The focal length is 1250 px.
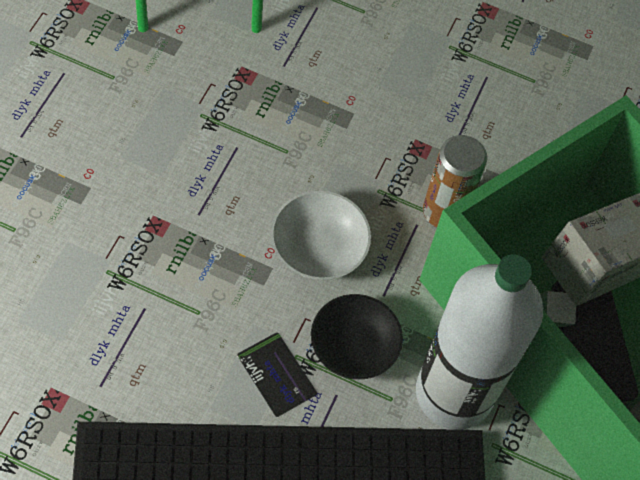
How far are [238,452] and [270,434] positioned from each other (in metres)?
0.04

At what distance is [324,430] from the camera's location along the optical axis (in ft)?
4.40

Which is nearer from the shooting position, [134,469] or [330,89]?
[134,469]

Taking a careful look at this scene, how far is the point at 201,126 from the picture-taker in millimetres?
1519

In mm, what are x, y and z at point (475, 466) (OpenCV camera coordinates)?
(165, 241, 1332)

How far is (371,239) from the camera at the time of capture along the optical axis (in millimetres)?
1466

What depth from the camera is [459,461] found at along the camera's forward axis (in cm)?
133.6

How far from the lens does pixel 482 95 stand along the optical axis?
1.57 metres

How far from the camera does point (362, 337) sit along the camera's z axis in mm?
1404

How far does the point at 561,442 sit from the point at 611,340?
0.422ft

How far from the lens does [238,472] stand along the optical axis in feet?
4.30

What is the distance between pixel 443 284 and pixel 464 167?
13.4 cm

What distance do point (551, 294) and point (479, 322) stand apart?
0.726 ft

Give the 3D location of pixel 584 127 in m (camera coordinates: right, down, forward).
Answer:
(0.286, -0.122, 1.356)

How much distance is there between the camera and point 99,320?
1394 millimetres

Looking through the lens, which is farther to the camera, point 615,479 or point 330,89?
point 330,89
